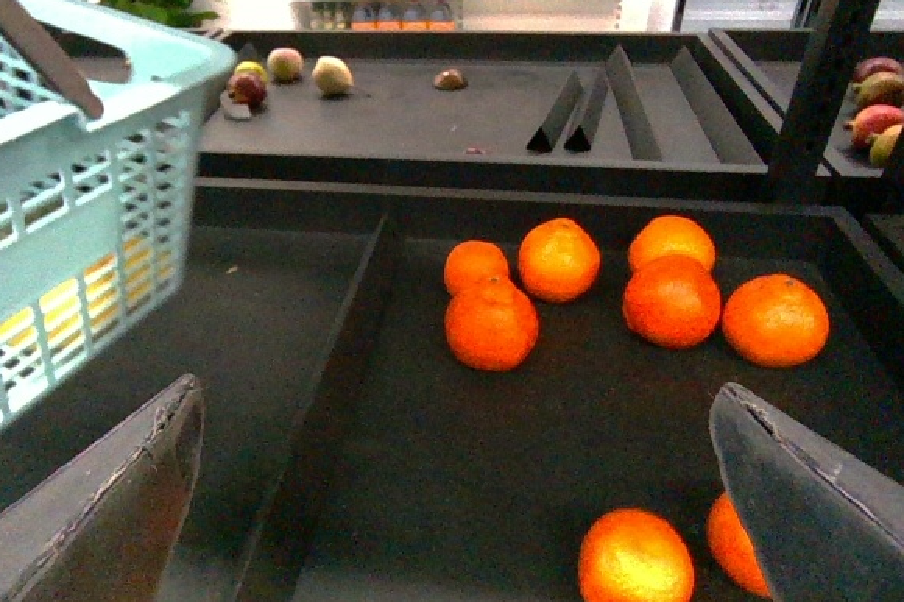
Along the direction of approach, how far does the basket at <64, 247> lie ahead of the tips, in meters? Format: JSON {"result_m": 0.215}
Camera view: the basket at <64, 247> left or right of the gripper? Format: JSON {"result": "left"}
